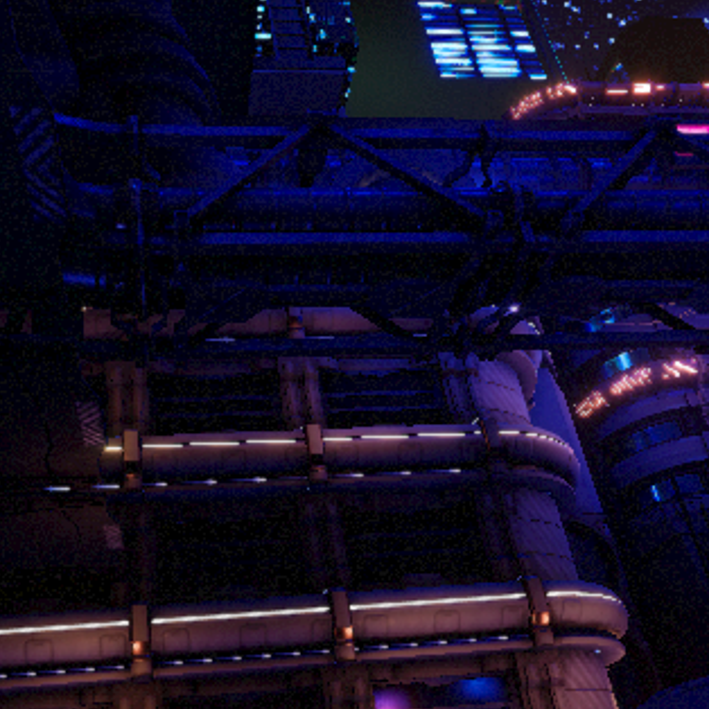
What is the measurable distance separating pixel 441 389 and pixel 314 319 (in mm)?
4421

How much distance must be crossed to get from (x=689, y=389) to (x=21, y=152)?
1544 inches

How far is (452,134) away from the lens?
1128 centimetres

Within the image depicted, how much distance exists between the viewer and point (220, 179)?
21.1 m

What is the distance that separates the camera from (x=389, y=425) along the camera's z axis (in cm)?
2135

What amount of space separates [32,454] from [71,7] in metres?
17.2

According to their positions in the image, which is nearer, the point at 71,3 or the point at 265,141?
the point at 265,141

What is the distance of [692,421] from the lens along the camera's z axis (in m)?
39.5

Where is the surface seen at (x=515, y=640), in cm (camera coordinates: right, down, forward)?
(398, 711, 1767)

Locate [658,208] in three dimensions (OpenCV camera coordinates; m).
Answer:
(4.03, -1.83, 11.20)

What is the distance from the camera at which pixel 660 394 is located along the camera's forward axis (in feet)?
132

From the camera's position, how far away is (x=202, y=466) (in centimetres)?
1841

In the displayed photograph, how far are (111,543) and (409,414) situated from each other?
1052cm

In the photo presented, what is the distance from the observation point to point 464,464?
2053 centimetres

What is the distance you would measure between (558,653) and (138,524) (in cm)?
1134

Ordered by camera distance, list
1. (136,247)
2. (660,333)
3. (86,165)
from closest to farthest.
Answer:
(136,247) < (660,333) < (86,165)

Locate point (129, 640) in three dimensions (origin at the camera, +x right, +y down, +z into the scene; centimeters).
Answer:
(-512, 649, 1513)

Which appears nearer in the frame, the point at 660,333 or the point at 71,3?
the point at 660,333

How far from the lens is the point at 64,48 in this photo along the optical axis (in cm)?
2118

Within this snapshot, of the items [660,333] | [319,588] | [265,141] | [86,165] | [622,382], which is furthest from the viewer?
[622,382]

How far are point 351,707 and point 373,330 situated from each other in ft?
36.2

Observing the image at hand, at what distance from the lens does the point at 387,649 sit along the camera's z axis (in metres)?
16.8
